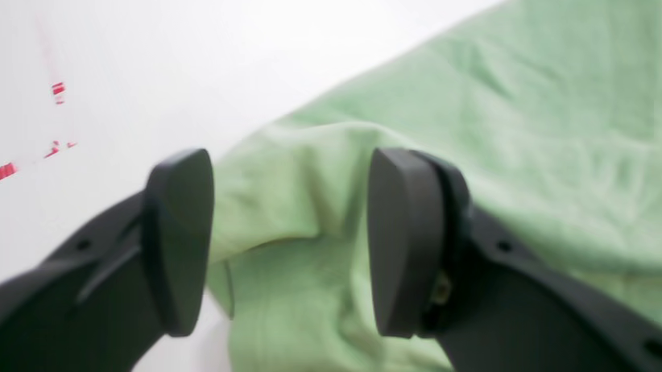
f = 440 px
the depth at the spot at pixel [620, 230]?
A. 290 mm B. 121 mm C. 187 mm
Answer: C
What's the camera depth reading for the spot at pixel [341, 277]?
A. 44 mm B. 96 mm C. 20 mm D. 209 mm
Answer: D
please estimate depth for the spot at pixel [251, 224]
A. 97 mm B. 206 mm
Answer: B
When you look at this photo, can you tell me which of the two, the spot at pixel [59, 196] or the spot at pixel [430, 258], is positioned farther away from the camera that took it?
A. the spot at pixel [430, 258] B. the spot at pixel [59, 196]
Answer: B
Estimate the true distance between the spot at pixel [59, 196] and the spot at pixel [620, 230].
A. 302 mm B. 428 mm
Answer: A
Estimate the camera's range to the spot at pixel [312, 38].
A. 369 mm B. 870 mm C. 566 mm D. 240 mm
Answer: D
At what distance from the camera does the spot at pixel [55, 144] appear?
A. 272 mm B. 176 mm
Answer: A
